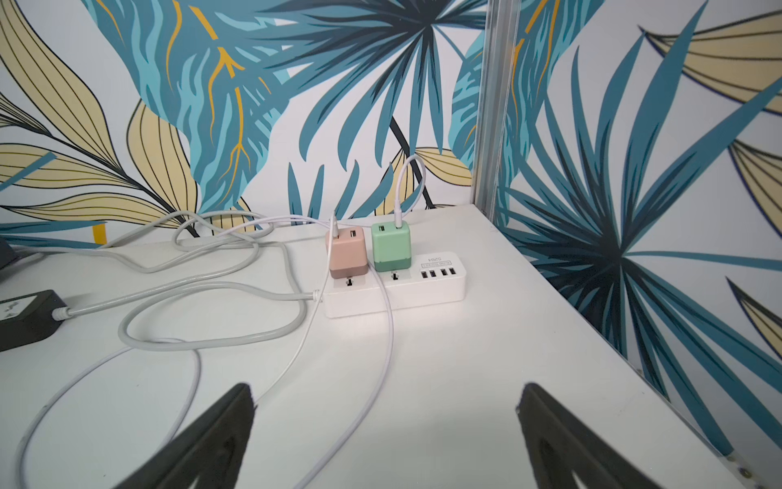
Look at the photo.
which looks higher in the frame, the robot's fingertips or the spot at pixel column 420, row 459 the robot's fingertips
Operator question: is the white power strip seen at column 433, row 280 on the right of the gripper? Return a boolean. true
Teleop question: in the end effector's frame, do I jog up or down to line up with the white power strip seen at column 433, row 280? down
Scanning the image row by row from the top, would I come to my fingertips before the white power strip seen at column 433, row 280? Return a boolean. false
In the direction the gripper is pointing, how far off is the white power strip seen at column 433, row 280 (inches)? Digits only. 7.2
